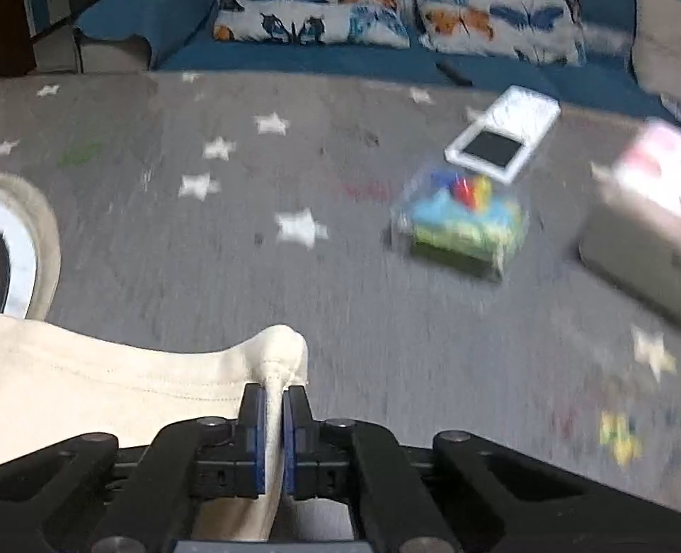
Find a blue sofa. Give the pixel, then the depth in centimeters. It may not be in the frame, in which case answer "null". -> (x=342, y=57), 138.5 centimetres
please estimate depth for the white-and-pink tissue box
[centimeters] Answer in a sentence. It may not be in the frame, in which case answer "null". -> It's roughly 22.3 centimetres from the lens.
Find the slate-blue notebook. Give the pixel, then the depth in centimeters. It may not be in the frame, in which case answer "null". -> null
